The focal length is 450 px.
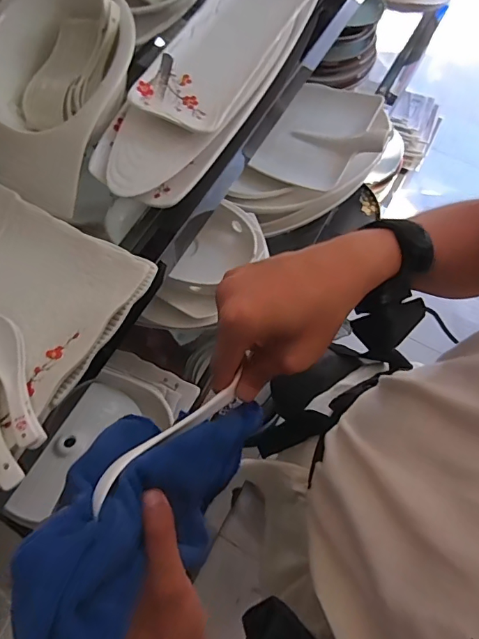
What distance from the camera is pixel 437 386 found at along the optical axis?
12.33 inches

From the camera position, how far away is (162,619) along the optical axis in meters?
0.26

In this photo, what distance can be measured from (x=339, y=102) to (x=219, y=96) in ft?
1.56

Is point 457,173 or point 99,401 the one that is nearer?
point 99,401

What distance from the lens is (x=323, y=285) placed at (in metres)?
0.28

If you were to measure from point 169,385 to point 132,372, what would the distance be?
6.6 cm

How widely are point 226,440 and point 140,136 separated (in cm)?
37.6

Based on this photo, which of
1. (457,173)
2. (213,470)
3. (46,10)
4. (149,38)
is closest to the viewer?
(213,470)

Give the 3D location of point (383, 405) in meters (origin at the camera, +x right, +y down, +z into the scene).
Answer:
(0.117, 0.069, 0.360)

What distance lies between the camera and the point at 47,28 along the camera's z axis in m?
0.54

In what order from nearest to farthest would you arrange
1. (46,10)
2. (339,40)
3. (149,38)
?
(46,10)
(149,38)
(339,40)

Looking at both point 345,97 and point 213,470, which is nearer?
point 213,470

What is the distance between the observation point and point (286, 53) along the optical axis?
22.43 inches

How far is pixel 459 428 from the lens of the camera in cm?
26.8

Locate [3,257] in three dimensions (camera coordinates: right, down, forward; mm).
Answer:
(-236, -64, 459)

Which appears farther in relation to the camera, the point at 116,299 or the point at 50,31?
the point at 50,31

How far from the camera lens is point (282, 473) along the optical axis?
18.40 inches

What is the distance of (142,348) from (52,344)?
793 mm

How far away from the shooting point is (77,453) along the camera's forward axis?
655 mm

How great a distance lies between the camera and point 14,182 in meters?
0.51

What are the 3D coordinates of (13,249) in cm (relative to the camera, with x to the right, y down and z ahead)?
(-22.7, -7.3, 46.0)

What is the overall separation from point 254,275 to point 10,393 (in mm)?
247

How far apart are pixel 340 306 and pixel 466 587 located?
156mm
